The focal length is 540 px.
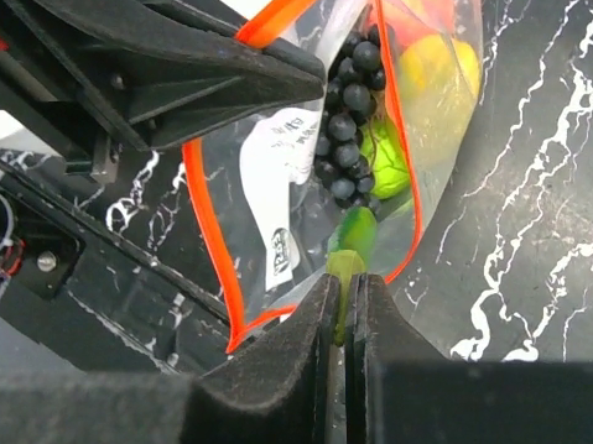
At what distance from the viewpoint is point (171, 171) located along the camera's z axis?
1.754 ft

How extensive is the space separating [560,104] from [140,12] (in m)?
0.359

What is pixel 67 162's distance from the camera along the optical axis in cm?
22.4

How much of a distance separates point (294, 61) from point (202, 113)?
4.6cm

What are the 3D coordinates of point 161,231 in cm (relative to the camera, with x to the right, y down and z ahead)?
(-12.5, 0.9, 53.3)

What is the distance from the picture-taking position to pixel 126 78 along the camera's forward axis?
209mm

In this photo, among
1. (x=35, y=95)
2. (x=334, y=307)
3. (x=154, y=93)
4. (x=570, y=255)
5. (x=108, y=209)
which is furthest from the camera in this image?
(x=108, y=209)

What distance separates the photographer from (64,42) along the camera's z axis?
0.176m

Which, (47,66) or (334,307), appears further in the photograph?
(47,66)

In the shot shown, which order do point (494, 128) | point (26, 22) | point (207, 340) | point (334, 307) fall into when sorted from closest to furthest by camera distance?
point (334, 307), point (26, 22), point (494, 128), point (207, 340)

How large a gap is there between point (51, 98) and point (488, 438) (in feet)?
0.629

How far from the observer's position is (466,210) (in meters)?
0.438

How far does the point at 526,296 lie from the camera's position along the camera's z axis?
0.416 meters

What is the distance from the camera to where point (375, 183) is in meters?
0.374

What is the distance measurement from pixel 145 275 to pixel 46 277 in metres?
0.105

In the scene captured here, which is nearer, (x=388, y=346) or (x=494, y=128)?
(x=388, y=346)

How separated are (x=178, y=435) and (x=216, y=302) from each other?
1.564ft

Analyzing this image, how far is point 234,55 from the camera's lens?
0.665ft

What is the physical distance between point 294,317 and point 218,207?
40.1 centimetres

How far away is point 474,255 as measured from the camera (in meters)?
0.433

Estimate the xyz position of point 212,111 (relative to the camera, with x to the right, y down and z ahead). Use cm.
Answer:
(-3.4, -4.7, 23.4)

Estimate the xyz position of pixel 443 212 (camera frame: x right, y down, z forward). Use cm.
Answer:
(12.6, -0.8, 44.4)

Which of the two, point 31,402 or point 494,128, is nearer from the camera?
point 31,402
